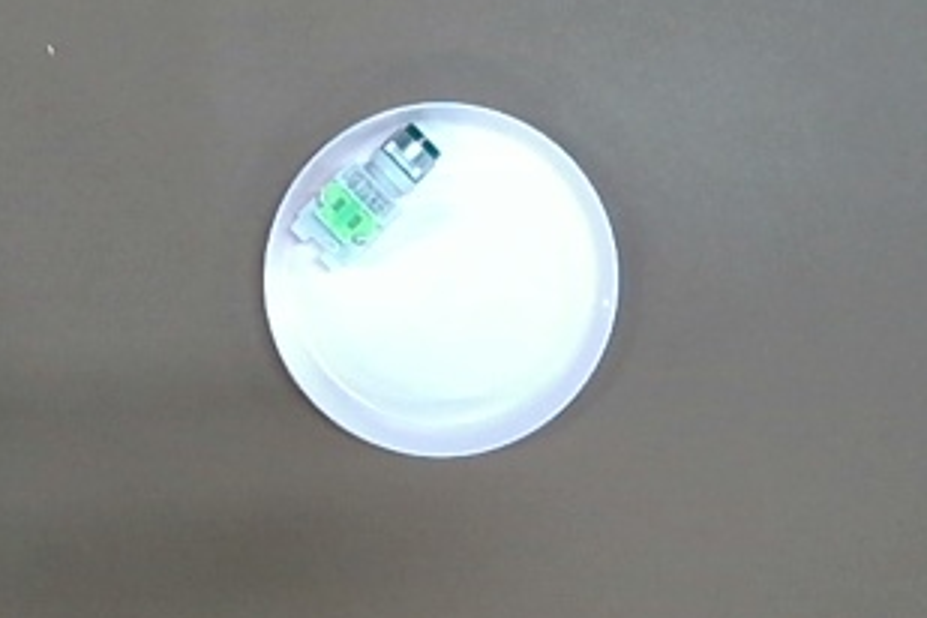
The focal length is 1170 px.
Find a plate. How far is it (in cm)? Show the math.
Position in the image: (457, 337)
Edge pixels: (265, 279), (616, 279)
Apparent span = 616 - 265 = 351 px
True span: about 18.4 cm
Distance = focal length * true span / apparent span = 1170 * 18.4 / 351 = 61.3 cm
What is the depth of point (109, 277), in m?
0.62
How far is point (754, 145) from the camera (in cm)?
61.1
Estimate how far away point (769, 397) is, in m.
0.62
